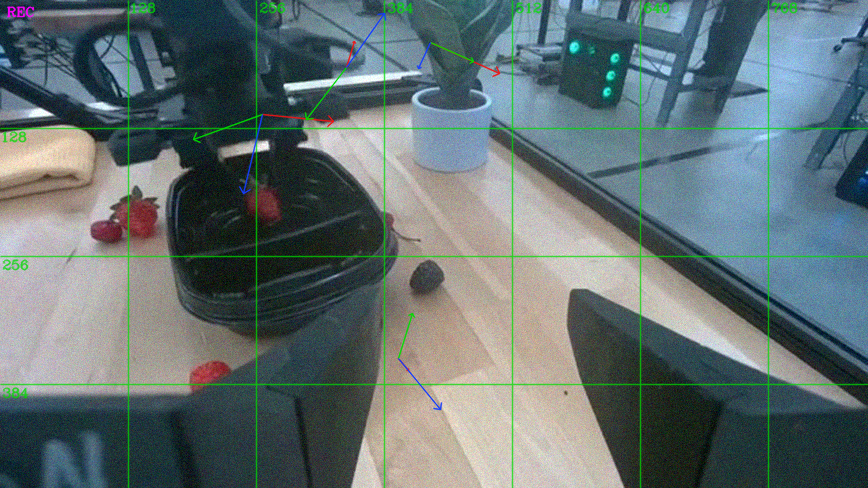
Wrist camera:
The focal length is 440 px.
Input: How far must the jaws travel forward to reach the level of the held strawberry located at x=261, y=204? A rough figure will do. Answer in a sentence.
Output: Ignoring sideways offset, the held strawberry located at x=261, y=204 is ahead of the fingertips along the gripper's axis by 28cm.
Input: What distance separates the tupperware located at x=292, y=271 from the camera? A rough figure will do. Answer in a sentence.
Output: The tupperware located at x=292, y=271 lies at roughly 36cm from the camera.
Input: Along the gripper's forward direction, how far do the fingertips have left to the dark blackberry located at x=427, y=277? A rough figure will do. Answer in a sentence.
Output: The fingertips would draw even with the dark blackberry located at x=427, y=277 after a forward move of 22cm.
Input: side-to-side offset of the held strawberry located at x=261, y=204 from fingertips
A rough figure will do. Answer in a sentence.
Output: For the fingers to line up with the held strawberry located at x=261, y=204, the hand should shift 16cm left.
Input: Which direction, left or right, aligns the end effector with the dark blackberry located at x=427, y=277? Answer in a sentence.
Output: The dark blackberry located at x=427, y=277 is positioned to the gripper's left.
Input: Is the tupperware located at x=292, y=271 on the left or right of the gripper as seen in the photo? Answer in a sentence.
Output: Measured against the claw, the tupperware located at x=292, y=271 lies left.
